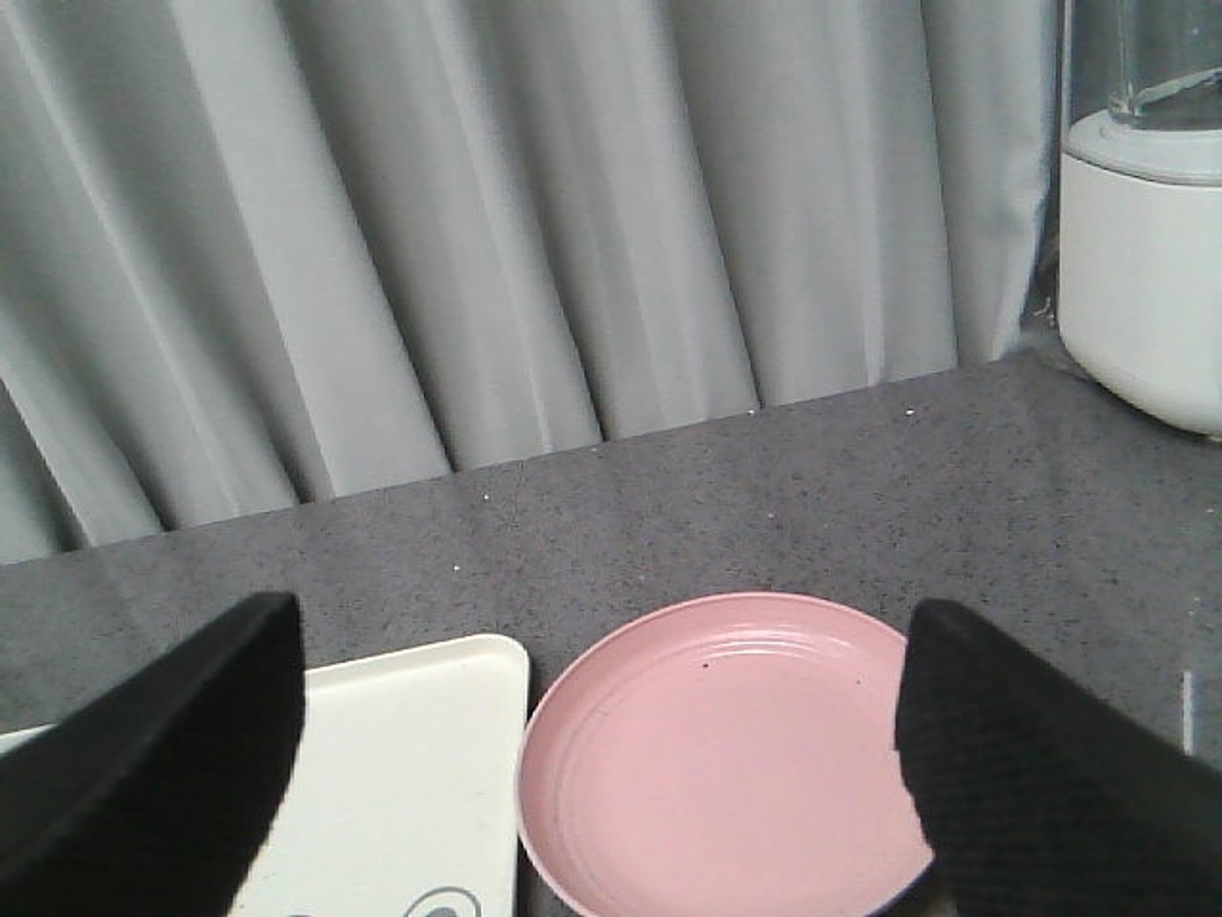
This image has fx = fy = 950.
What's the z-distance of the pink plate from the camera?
44.3 cm.
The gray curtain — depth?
69.5 cm.
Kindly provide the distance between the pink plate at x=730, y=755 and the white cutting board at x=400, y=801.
16.4 cm.
